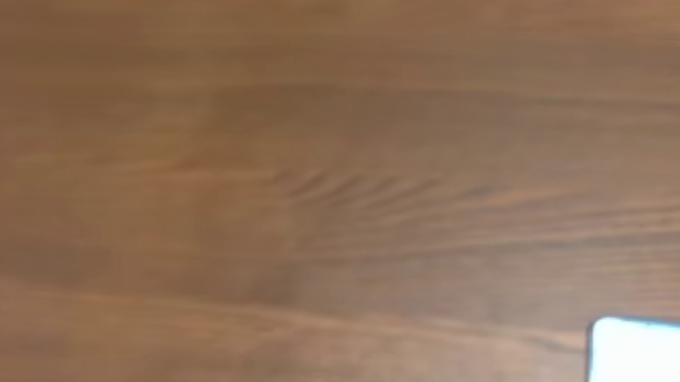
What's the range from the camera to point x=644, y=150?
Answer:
53.2 cm.
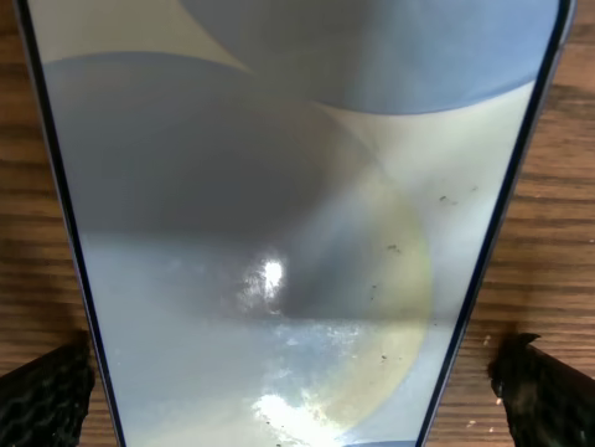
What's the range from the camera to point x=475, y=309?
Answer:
9.1 cm.
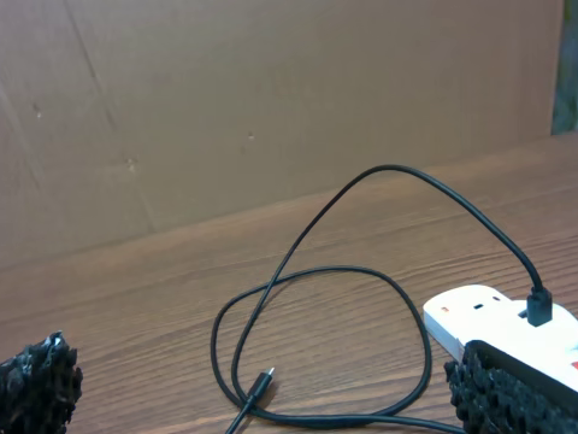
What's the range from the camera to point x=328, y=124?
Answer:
60.3 cm.
